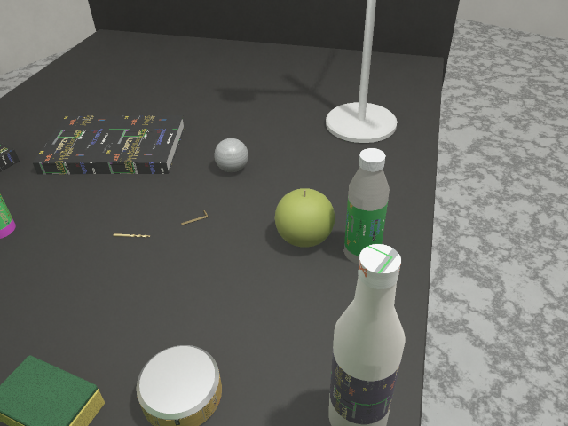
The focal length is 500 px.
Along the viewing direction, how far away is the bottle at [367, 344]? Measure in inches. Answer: 16
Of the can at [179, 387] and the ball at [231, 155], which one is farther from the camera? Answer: ball
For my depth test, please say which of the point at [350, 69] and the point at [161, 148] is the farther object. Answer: point at [350, 69]
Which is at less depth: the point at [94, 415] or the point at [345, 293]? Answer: point at [94, 415]
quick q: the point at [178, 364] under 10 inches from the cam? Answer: No.
